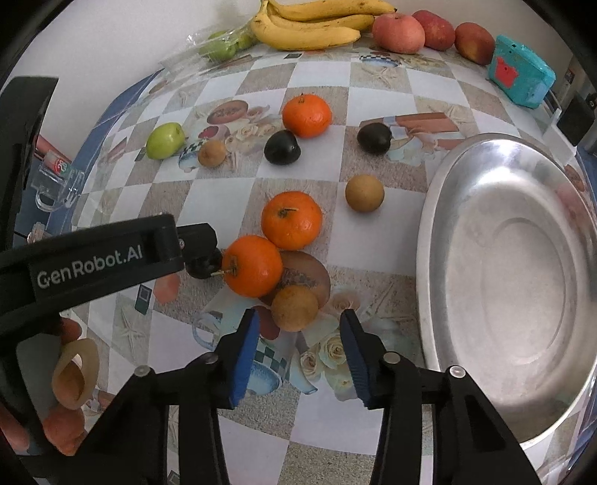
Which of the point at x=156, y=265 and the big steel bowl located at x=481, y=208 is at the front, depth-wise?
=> The point at x=156, y=265.
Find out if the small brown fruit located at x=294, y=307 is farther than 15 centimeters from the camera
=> No.
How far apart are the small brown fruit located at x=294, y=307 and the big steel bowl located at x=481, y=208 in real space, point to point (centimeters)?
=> 15.3 centimeters.
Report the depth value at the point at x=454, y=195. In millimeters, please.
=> 123 millimeters.
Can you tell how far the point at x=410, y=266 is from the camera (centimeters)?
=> 13.3 centimeters.
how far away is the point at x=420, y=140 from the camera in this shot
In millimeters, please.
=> 154 millimeters.
